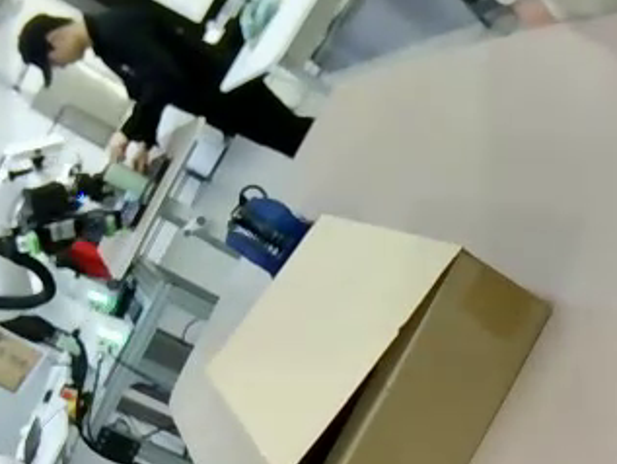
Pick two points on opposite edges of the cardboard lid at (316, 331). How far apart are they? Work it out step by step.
Actual size ≈ 18.1 cm
Endpoints: (244, 426), (393, 231)
Size in pixels = √((393 - 244)² + (426 - 231)²) = 245 px
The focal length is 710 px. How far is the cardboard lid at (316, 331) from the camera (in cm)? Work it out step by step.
Distance = focal length × actual size / size in pixels = 710 × 18.1 / 245 = 52.5 cm
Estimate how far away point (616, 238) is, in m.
0.432
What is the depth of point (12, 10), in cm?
538.2
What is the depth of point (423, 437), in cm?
44.3
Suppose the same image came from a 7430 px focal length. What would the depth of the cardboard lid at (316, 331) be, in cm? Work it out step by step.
Distance = focal length × actual size / size in pixels = 7430 × 18.1 / 245 = 548.9 cm
